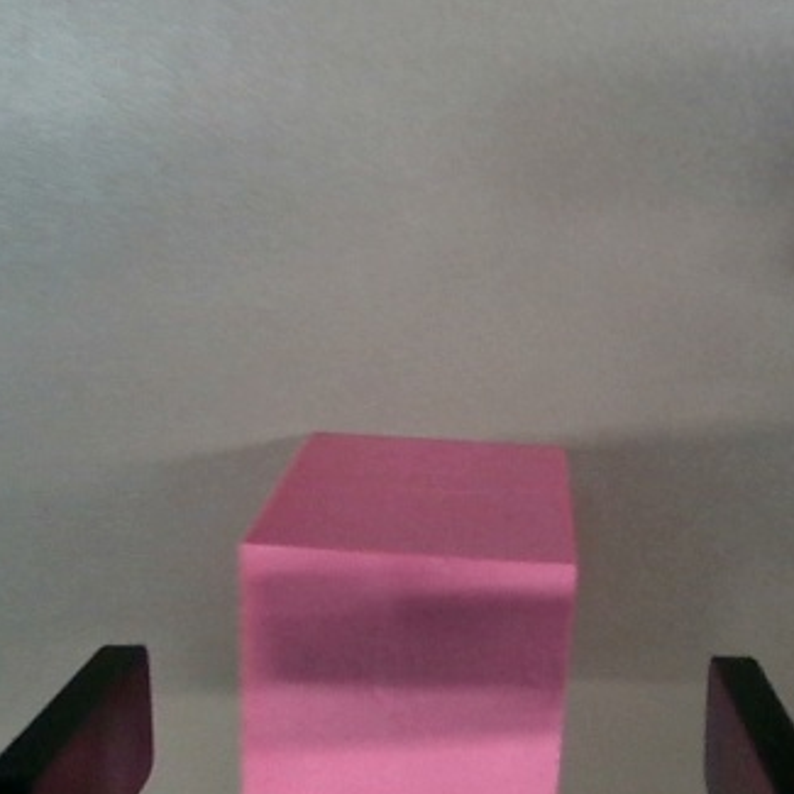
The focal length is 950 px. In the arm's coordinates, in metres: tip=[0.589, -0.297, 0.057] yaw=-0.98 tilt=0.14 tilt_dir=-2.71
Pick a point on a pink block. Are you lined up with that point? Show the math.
Pink block: pixel (409, 563)
Spot straight below the gripper: (432, 680)
Error right in the picture ≈ -0.004 m
Error up in the picture ≈ 0.023 m
Picture right, in the arm's axes = (cos(yaw), sin(yaw)) = (cos(-0.98), sin(-0.98)) = (0.557, -0.830)
Picture up, in the arm's axes = (-sin(yaw), cos(yaw)) = (0.830, 0.557)
Move = error right × picture right + error up × picture up = -0.004 × (0.557, -0.830) + 0.023 × (0.830, 0.557) = (0.017, 0.016) m
New position = tip + move = (0.589, -0.297) + (0.017, 0.016) = (0.606, -0.281) m
Distance to move = √(0.017² + 0.016²) = 0.023 m
Lined up (within 0.02 m)? 0.023 ≥ 0.02, so no
